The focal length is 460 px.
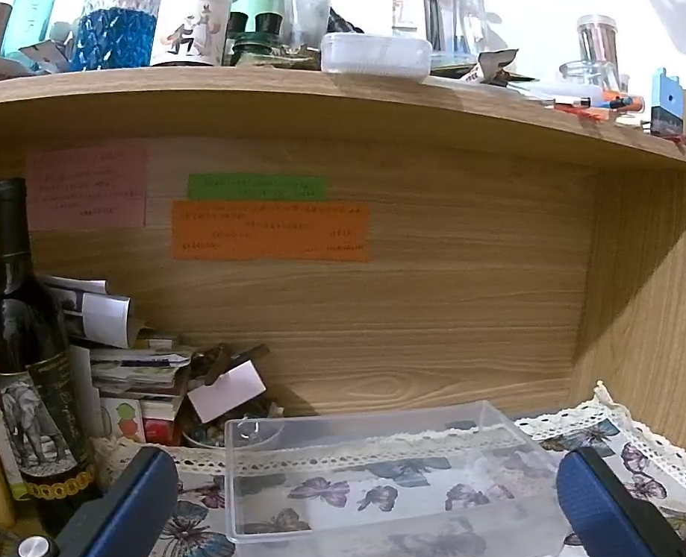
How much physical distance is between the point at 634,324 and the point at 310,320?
1.266ft

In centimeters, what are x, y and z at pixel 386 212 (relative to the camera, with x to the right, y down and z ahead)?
(4.7, -7.2, 49.5)

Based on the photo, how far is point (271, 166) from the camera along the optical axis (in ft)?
1.510

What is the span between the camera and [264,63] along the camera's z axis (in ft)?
0.832

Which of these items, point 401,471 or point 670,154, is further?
point 401,471

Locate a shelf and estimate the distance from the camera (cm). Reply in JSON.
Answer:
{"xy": [294, 93], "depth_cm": 25.3}

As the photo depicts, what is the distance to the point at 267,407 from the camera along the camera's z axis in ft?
1.516

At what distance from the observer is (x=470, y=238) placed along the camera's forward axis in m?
0.521

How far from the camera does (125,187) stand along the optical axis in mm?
431

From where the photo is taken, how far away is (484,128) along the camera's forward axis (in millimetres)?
330

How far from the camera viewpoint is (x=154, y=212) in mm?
443

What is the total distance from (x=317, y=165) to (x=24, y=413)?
0.359 meters

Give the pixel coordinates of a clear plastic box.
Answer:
(390, 496)

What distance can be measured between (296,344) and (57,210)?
305 mm

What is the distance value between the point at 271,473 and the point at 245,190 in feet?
0.928

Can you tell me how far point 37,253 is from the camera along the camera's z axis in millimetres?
418

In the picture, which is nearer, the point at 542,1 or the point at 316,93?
the point at 316,93

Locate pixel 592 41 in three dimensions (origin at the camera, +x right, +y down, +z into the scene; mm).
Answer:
(297, -300, 448)

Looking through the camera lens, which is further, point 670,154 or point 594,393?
point 594,393

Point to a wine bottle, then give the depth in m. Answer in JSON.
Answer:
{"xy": [29, 362], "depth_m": 0.261}
